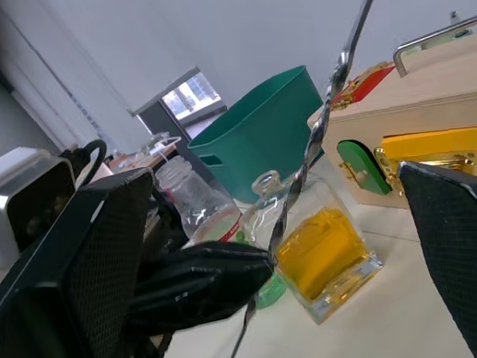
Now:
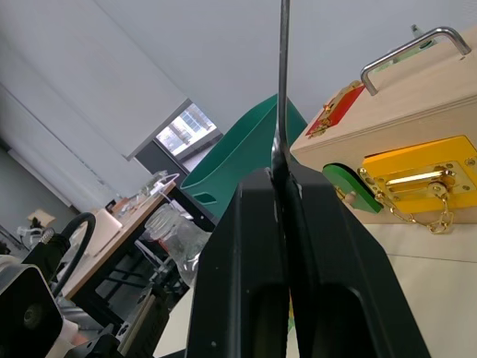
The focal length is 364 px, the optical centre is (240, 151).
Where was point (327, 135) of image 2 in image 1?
[349, 110]
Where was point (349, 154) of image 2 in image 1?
[367, 132]
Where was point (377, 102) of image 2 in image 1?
[406, 84]
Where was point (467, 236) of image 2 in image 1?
hidden
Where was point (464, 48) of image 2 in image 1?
out of view
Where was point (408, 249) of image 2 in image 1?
[411, 233]
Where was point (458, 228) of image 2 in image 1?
hidden
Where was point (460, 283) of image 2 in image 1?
hidden
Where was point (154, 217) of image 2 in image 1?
[164, 168]
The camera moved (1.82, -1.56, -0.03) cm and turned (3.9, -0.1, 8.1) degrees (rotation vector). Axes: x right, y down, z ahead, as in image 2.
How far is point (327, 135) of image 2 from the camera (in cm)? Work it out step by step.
In image 1: (349, 110)
Lens distortion: small
With the camera's turn undone = (349, 110) rotated by (-3.9, 0.1, -8.1) degrees = (344, 120)
Parallax in x = 344 - 327 = 17 px
Pixels from centre = 344 - 240 = 104 px
Depth = (focal length × move right - pixels from centre × move ahead) / parallax = (364 × 1.82 - 104 × (-0.03)) / 17 = (662.48 - (-3.12)) / 17 = 665.6 / 17 = 39.2 cm
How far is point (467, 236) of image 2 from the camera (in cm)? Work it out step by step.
In image 1: hidden, so can't triangulate
Estimated depth ≈ 32.5 cm
